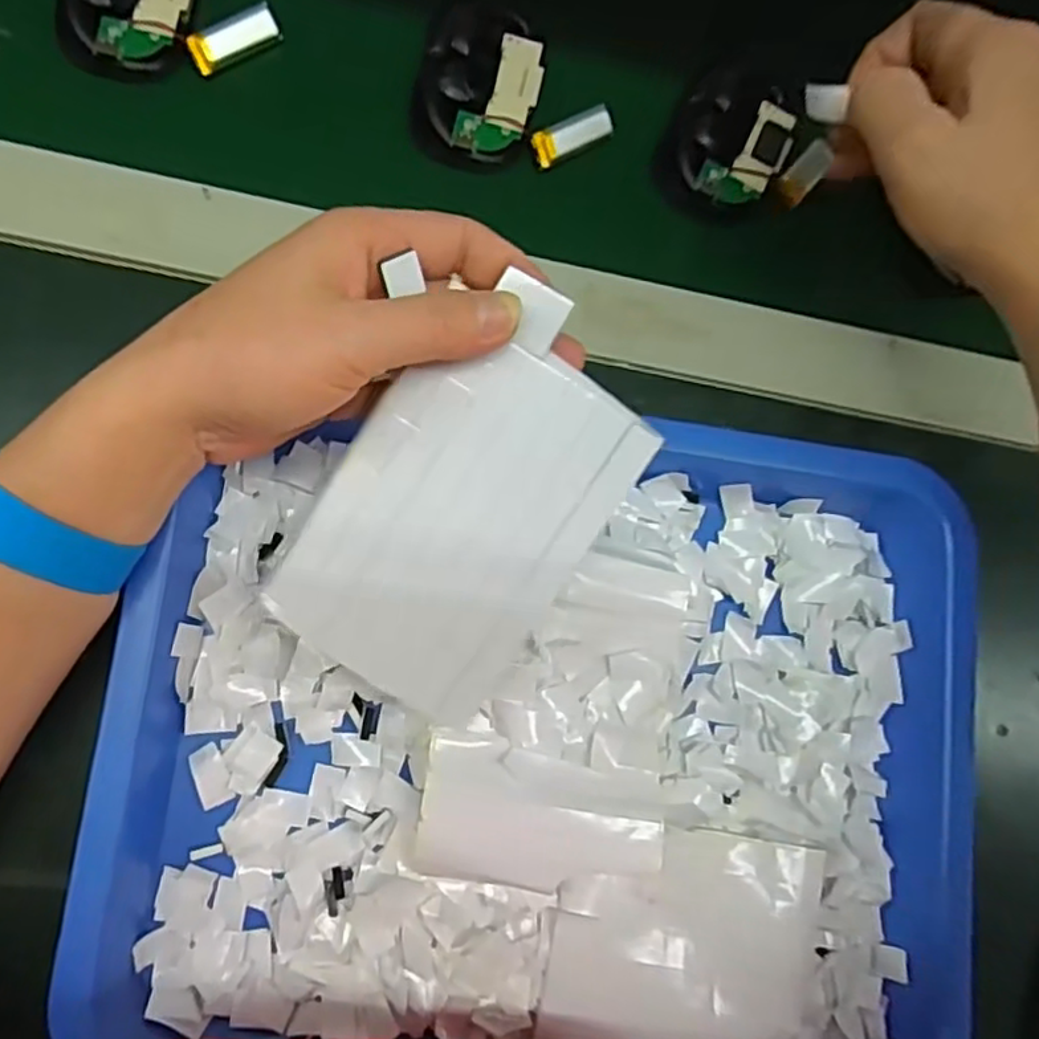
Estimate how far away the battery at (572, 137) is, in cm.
36.4
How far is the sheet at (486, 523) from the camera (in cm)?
26.9
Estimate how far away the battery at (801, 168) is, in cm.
37.2
